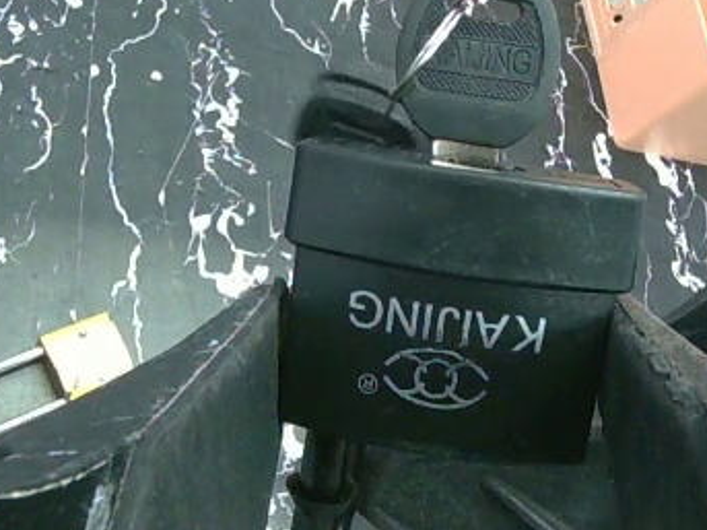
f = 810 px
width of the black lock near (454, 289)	0.05 metres
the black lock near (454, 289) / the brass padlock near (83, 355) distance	0.22 metres
